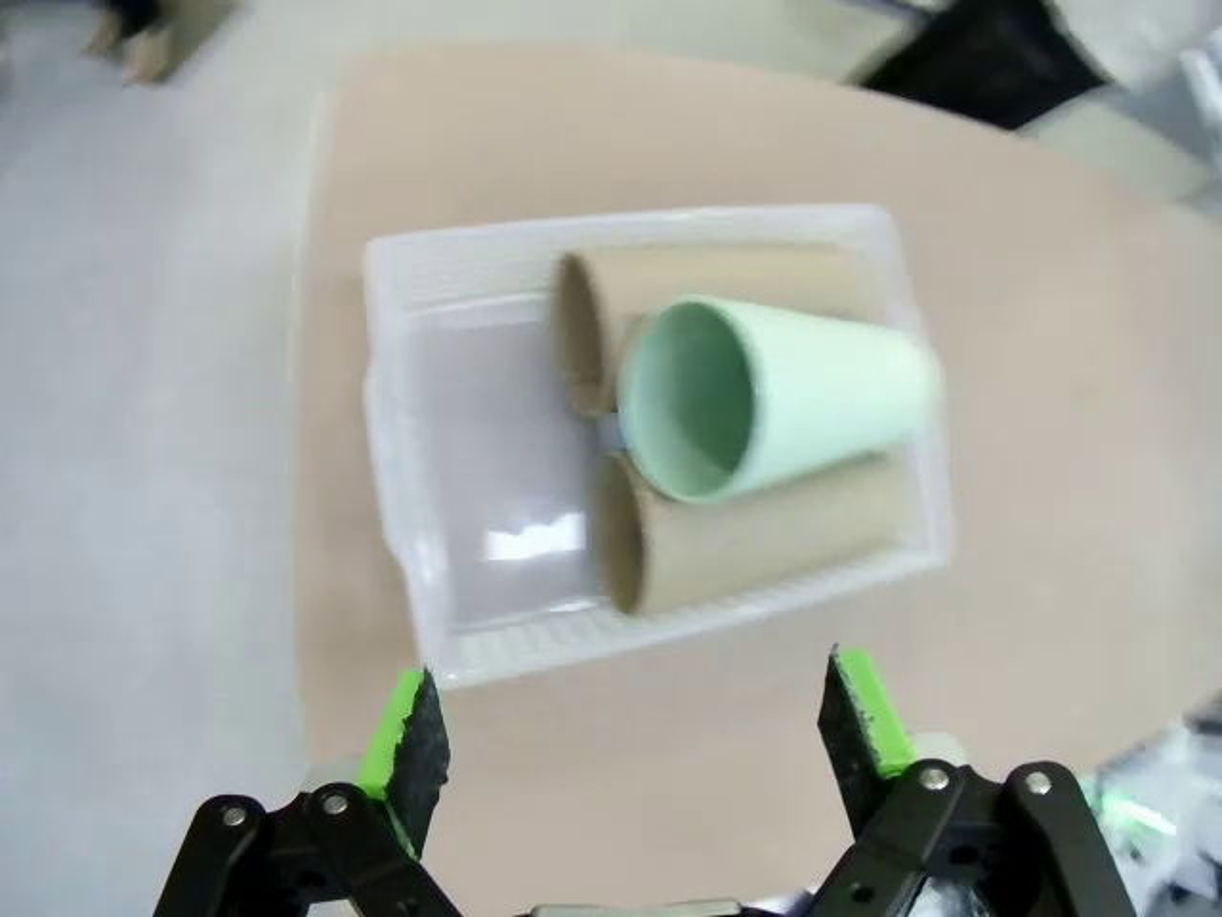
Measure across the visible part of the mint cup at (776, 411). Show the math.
Actual span ≈ 7.4 cm
Endpoints: (768, 486), (788, 312)
Span in pixels = √((788 - 768)² + (486 - 312)²) = 175 px
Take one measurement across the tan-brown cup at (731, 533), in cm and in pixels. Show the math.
Actual span ≈ 18.1 cm
Endpoints: (592, 533), (900, 535)
Span in pixels = √((900 - 592)² + (535 - 533)²) = 308 px
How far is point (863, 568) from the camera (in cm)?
37.5
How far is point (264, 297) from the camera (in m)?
1.127
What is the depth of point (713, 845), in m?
0.395
